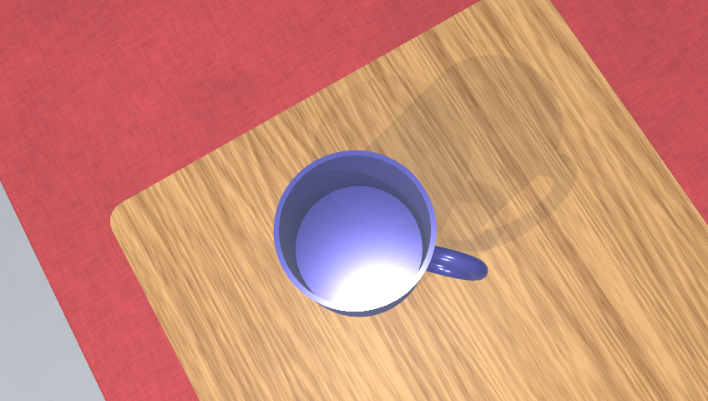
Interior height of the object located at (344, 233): 7 cm
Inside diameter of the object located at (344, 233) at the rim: 8 cm
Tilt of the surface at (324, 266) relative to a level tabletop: 0 deg
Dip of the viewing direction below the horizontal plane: 78 deg
